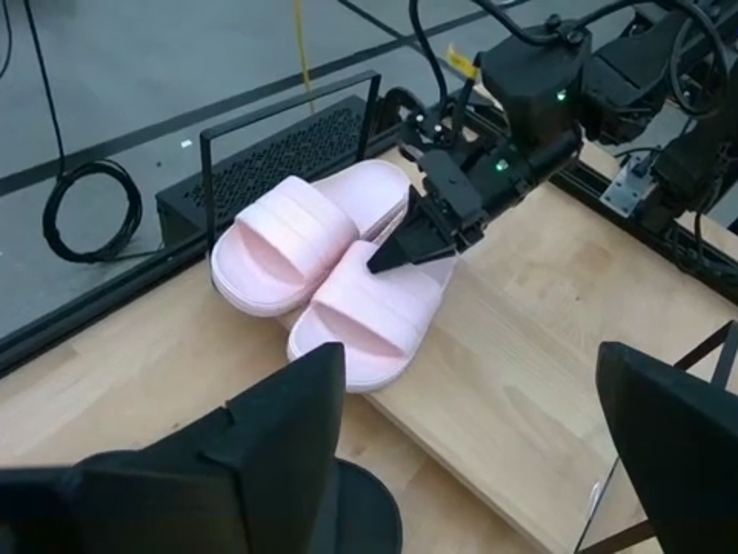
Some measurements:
### Is the fingertip distance to the wide strap at 292,217 shorter than 8 in?
No

